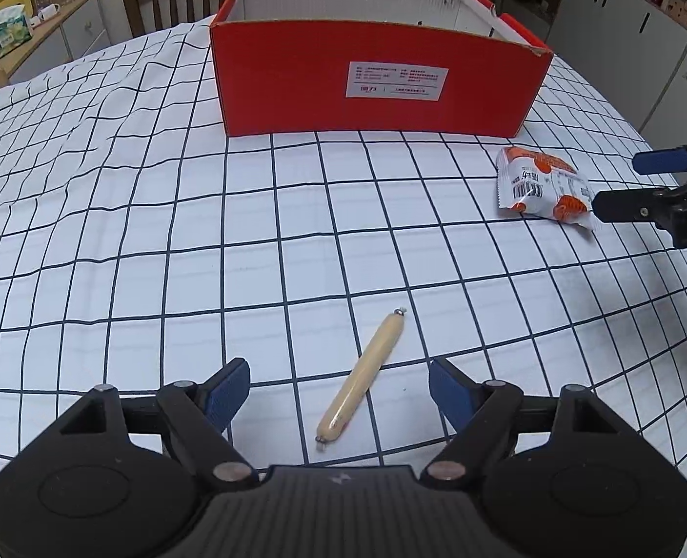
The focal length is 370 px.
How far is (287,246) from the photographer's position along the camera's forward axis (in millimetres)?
235

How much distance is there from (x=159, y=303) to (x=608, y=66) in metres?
2.507

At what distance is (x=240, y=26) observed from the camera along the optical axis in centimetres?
19.8

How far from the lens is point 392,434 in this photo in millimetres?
180

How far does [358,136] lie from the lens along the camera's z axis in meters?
0.298

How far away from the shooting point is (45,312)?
7.56 inches

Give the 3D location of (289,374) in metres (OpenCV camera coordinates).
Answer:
(-0.030, 0.052, 0.193)

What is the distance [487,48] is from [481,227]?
14.5cm

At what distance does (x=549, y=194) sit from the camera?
250mm

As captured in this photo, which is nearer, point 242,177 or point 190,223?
point 190,223

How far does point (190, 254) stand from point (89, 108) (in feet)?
0.918

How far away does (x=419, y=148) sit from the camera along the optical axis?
299 mm

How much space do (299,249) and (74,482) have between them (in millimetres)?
199

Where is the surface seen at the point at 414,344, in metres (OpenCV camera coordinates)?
(0.042, 0.038, 0.208)

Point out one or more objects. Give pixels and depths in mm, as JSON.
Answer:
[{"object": "sausage stick", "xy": [362, 375], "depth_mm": 188}, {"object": "checked tablecloth", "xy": [149, 225], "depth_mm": 235}]

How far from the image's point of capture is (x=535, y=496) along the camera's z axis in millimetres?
48

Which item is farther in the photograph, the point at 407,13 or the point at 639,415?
the point at 407,13

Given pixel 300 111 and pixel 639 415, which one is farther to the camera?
pixel 300 111
